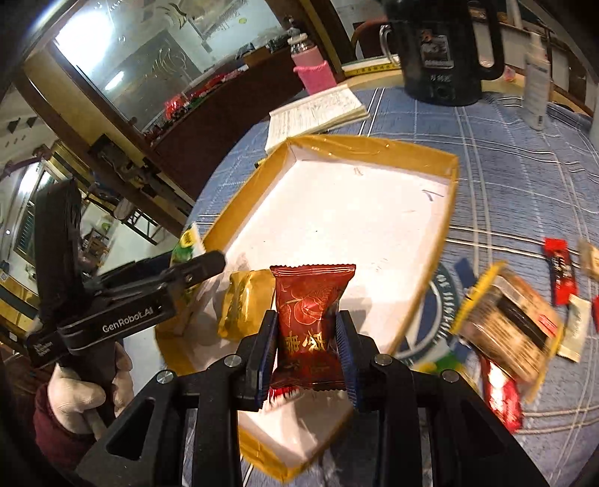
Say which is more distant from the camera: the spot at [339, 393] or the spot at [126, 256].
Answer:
spot at [126, 256]
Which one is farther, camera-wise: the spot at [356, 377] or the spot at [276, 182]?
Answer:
spot at [276, 182]
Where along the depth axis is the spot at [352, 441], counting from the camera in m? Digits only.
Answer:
0.138
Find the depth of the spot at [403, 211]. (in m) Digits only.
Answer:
0.216
